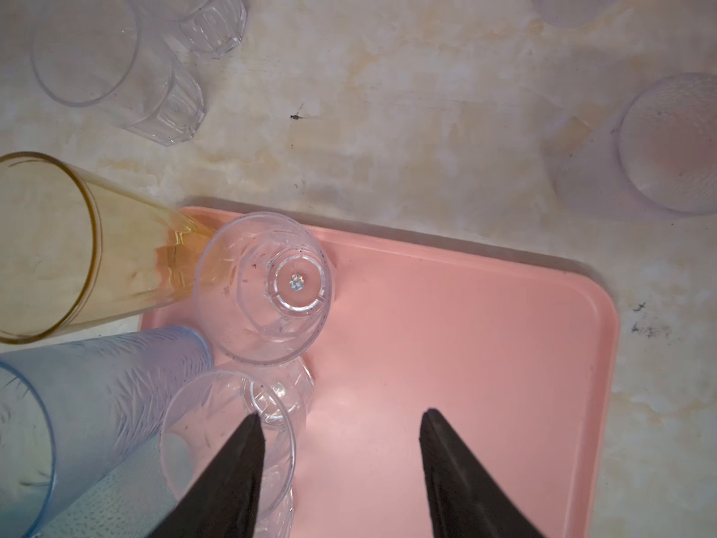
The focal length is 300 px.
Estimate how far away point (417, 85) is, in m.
0.26
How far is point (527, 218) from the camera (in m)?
0.24
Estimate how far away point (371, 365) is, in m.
0.25
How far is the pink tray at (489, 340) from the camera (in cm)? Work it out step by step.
True size ≈ 22.0 cm
Opposite edges: (315, 383), (607, 401)
Apparent size = √((607 − 315)² + (401 − 383)²) = 293 px
Distance = focal length × true size ÷ apparent size = 300 × 22.0 ÷ 293 = 22.5 cm
